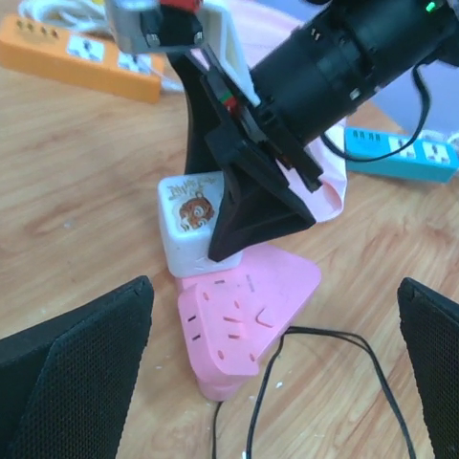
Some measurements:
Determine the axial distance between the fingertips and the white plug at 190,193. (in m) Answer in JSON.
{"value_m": 0.126}

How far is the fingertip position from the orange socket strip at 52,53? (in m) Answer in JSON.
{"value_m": 0.395}

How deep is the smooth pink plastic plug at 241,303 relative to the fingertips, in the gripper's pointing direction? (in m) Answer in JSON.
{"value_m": 0.073}

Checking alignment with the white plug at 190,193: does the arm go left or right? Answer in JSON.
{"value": "left"}

